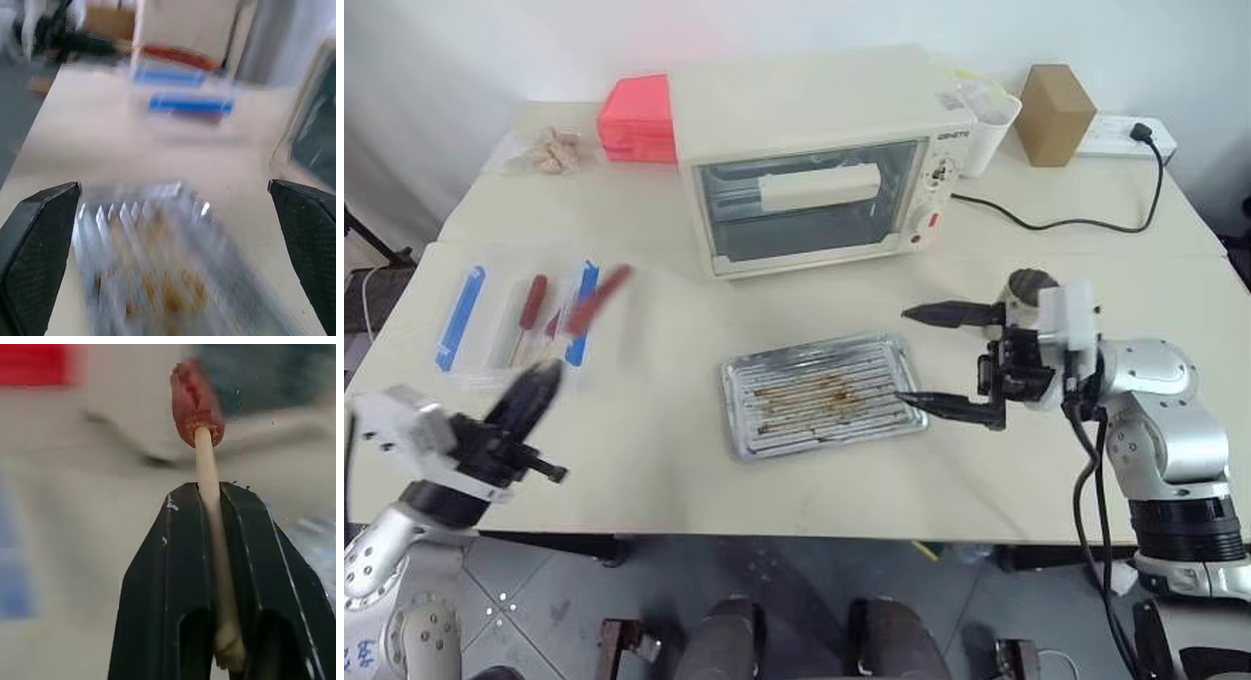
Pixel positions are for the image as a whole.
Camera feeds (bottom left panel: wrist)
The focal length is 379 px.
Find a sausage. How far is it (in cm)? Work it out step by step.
Location: (196, 405)
Opposite edges: (172, 414), (214, 397)
Apparent size = sqrt((214 - 172)**2 + (414 - 397)**2) = 45 px
Actual size ~ 1.7 cm
Depth = focal length * actual size / apparent size = 379 * 1.7 / 45 = 14.3 cm
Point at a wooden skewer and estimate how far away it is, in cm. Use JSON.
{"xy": [211, 518], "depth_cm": 8.4}
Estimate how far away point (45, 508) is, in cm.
27.7
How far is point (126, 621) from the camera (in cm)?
6.0
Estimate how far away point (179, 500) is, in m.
0.083
